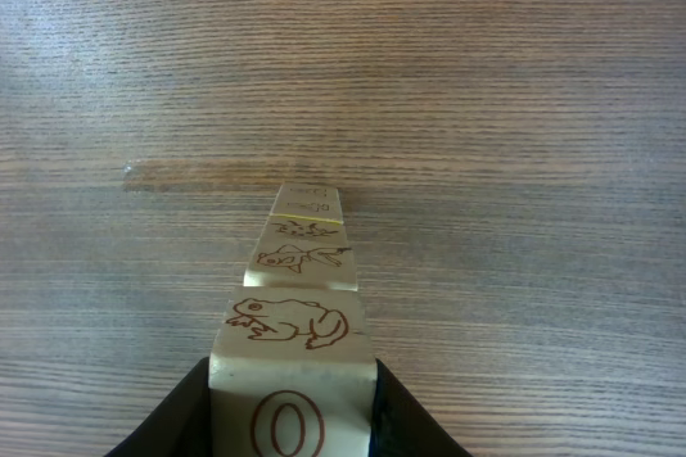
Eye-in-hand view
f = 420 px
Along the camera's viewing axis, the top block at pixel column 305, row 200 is nineteen centimetres out.
